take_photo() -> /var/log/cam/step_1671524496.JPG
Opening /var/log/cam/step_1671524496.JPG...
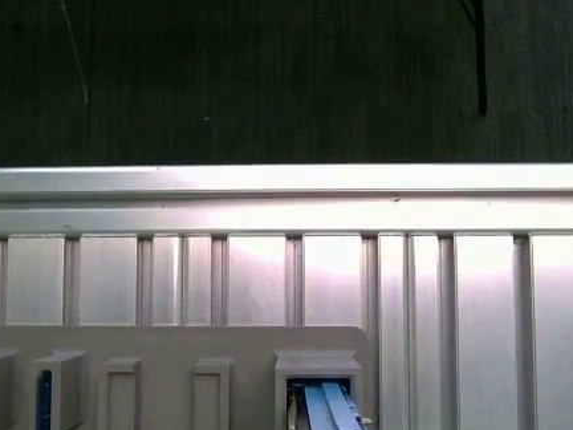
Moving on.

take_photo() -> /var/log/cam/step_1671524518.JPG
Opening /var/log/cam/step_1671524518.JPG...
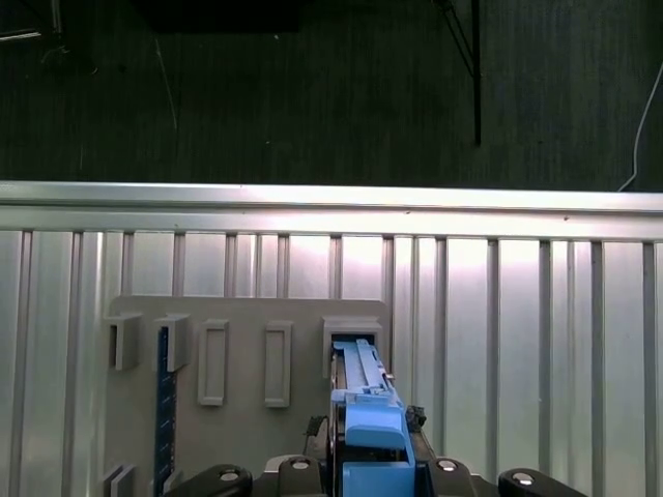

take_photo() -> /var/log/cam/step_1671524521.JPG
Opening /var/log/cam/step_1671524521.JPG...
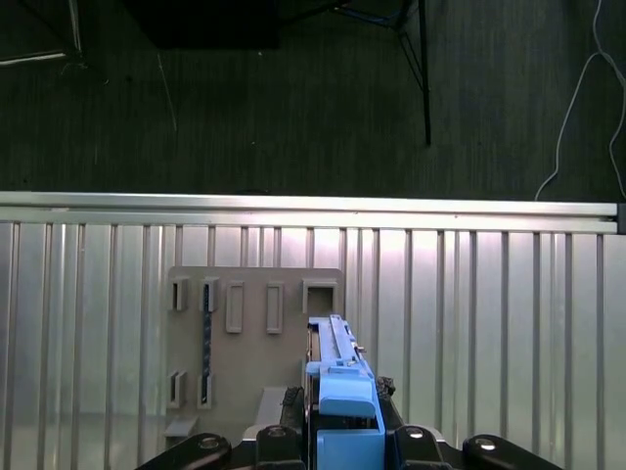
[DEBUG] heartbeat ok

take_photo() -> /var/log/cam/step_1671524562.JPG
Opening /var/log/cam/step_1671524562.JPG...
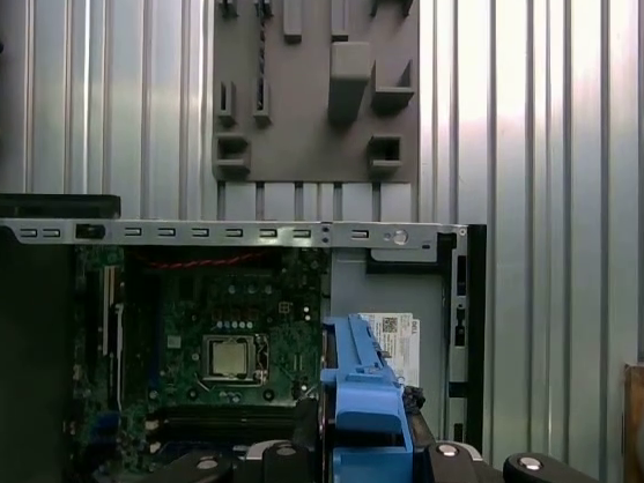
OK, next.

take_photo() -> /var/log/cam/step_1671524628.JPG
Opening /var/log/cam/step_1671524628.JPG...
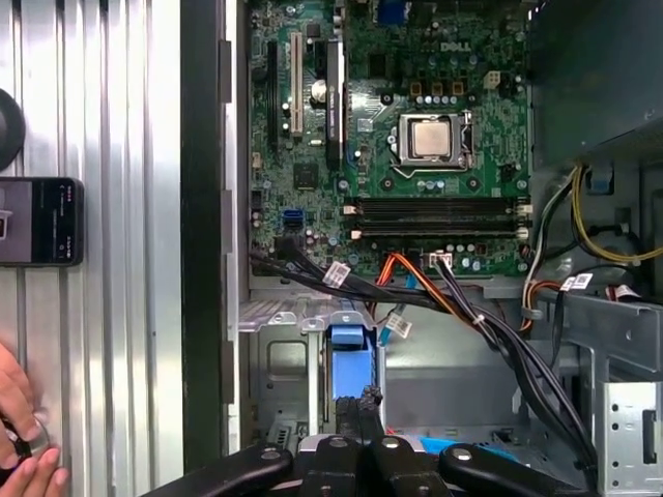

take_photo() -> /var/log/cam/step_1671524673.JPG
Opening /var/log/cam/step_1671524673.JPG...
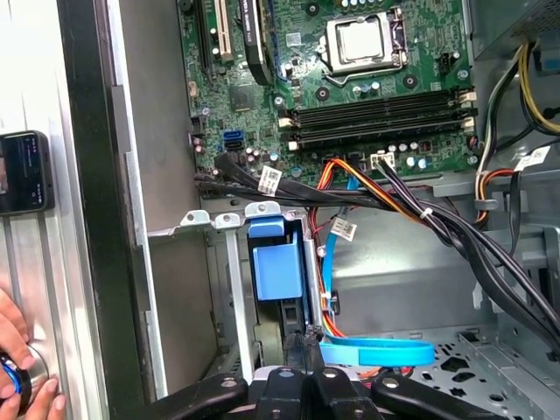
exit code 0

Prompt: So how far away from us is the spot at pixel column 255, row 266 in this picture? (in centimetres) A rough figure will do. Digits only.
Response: 17

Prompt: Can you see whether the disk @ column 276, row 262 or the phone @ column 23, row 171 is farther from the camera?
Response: phone

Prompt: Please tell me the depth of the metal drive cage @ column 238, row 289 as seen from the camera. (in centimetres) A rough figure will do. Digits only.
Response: 17

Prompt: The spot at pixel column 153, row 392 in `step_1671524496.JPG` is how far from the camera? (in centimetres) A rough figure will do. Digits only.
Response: 26

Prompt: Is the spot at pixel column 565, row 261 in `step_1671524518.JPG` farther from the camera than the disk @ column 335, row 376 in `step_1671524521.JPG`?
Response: Yes

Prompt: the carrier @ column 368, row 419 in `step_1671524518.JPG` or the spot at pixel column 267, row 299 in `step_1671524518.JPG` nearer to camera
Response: carrier @ column 368, row 419 in `step_1671524518.JPG`

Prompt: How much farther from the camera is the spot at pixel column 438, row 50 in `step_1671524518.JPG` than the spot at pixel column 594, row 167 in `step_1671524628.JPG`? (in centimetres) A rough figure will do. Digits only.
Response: 76

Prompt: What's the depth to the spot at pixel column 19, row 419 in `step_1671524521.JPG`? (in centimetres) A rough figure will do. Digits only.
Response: 46

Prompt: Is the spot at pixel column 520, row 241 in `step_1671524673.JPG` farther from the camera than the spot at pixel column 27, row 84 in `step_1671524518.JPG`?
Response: No

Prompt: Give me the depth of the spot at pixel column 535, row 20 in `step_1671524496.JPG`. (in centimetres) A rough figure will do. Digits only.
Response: 111

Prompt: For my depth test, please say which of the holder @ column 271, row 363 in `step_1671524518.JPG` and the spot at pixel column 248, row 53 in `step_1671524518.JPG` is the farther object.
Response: spot at pixel column 248, row 53 in `step_1671524518.JPG`

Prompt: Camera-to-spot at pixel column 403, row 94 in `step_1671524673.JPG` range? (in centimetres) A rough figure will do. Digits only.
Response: 29

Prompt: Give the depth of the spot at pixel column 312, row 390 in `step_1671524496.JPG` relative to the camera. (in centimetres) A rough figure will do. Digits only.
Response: 21

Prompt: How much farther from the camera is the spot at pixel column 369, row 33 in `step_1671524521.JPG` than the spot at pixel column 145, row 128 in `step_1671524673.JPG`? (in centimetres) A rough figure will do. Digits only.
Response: 105

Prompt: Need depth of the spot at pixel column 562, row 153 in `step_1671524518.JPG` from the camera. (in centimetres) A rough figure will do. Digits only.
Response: 110

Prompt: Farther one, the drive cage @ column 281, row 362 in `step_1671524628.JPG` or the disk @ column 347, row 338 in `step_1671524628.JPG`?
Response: drive cage

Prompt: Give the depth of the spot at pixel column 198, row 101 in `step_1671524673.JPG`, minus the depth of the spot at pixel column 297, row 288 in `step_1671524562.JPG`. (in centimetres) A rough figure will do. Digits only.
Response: -14

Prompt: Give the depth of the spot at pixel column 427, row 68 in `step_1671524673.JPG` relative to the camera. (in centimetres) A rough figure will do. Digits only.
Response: 29

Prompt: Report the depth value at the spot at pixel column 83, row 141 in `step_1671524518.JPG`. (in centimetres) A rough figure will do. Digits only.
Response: 112

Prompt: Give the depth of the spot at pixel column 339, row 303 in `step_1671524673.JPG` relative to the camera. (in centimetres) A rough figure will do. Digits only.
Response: 32

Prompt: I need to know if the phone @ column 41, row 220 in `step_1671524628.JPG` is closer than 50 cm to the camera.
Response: Yes

